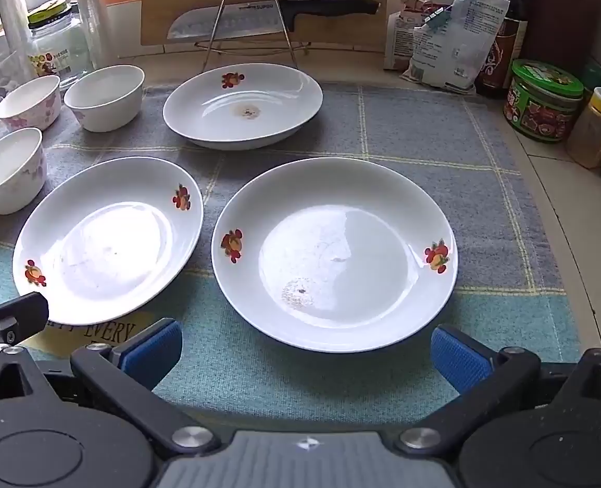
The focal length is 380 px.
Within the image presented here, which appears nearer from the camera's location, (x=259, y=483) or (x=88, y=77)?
(x=259, y=483)

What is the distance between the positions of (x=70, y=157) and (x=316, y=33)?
359 mm

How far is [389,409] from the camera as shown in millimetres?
233

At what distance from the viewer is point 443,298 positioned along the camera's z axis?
0.252m

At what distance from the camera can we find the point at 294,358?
0.259 metres

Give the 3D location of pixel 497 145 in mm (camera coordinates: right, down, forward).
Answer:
(235, -117, 412)

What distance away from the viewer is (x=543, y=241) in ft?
1.045

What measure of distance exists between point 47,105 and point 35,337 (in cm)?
33.5

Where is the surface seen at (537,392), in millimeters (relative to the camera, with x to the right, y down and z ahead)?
(56, 36, 76)

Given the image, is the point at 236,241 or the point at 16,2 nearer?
the point at 236,241

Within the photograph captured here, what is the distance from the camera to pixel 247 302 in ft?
0.861

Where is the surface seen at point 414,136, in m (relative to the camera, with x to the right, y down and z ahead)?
(0.130, -0.123, 0.420)

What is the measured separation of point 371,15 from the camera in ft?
1.469

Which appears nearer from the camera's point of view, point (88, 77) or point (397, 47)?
point (88, 77)

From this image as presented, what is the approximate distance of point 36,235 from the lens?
11.82 inches

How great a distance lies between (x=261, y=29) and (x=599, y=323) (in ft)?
1.717

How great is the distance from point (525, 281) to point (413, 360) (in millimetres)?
129

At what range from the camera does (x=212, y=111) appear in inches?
17.56

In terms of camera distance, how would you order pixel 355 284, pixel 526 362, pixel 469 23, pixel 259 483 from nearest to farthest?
1. pixel 259 483
2. pixel 526 362
3. pixel 355 284
4. pixel 469 23

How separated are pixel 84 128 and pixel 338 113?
0.321 metres

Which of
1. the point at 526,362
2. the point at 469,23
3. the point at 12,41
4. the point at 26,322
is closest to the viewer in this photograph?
the point at 526,362

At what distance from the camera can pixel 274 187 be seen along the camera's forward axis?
1.083 ft

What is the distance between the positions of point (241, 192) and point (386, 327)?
0.157 meters
